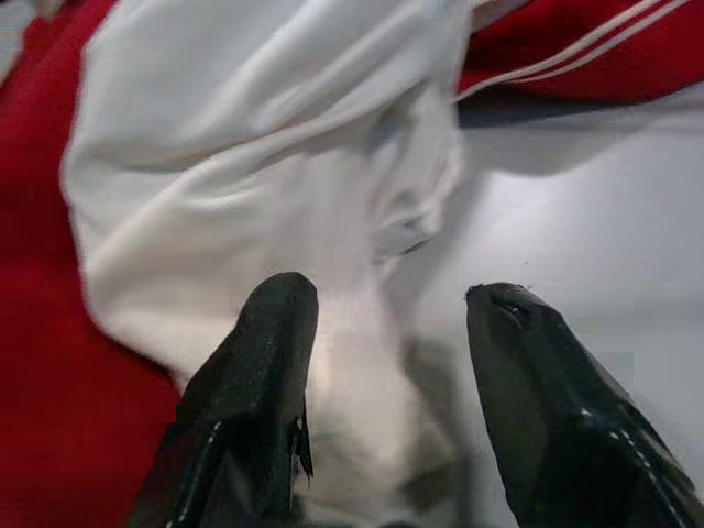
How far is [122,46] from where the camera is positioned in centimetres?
9.8

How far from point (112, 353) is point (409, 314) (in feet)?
0.282

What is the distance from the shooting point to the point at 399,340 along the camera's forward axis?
0.136 meters

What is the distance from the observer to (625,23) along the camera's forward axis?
16.1 cm

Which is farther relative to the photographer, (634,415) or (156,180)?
(156,180)

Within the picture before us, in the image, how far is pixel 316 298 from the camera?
0.100m

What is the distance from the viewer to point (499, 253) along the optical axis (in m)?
0.150

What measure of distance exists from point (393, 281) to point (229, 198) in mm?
65

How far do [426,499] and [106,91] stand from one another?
0.121m

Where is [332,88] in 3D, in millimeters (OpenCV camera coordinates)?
(-6, -48, 118)

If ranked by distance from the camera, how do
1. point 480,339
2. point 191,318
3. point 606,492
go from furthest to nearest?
1. point 191,318
2. point 480,339
3. point 606,492

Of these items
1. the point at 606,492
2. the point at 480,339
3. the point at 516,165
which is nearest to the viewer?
the point at 606,492

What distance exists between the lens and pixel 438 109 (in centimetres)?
15.2

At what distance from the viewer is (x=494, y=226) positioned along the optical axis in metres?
0.157

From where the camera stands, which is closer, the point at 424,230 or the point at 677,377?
the point at 677,377

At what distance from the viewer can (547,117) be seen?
0.598 ft

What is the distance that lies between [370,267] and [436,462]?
6.5 centimetres

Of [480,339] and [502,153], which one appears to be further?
[502,153]

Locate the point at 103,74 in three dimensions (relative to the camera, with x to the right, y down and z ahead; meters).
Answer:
(-0.056, -0.044, 0.100)

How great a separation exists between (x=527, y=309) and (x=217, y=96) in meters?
0.085

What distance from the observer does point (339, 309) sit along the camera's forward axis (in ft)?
0.456

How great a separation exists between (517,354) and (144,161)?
9.5cm

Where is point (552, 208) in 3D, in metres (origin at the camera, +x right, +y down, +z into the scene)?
(0.068, -0.021, 0.156)
